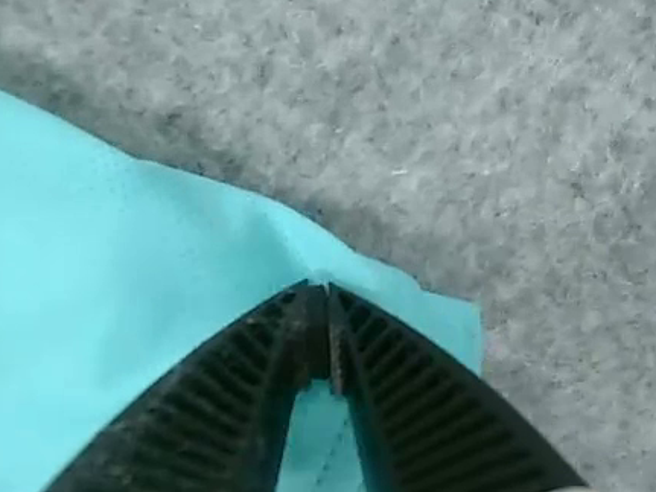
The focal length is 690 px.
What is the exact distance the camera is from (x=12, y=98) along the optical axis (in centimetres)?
12.0

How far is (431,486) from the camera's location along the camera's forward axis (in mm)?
87

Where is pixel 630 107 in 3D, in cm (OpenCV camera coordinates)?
(6.0, -2.8, 13.4)

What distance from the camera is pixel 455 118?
0.13 metres

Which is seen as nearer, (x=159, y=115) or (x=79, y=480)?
(x=79, y=480)

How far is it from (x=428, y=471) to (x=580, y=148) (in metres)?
0.08

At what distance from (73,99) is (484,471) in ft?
0.30

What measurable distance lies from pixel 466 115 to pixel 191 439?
0.253 ft

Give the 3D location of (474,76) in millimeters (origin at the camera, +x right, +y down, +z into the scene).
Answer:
(28, -32, 129)

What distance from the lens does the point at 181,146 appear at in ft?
0.42

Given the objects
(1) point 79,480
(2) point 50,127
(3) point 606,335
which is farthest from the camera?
(3) point 606,335

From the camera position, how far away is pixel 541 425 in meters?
0.15

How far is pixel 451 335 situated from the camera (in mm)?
140

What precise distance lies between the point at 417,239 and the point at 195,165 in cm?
4.6

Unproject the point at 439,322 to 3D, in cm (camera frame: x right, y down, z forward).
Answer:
(2.2, 1.5, 13.9)

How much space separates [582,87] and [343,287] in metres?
0.06

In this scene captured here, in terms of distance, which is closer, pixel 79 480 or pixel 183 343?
pixel 79 480

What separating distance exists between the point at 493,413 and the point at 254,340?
0.04 m

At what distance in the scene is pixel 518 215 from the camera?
138 mm

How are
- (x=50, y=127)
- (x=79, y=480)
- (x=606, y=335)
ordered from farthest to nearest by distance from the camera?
(x=606, y=335) → (x=50, y=127) → (x=79, y=480)

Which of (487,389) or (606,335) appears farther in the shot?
(606,335)

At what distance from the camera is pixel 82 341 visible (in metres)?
0.13

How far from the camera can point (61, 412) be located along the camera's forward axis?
5.22 inches
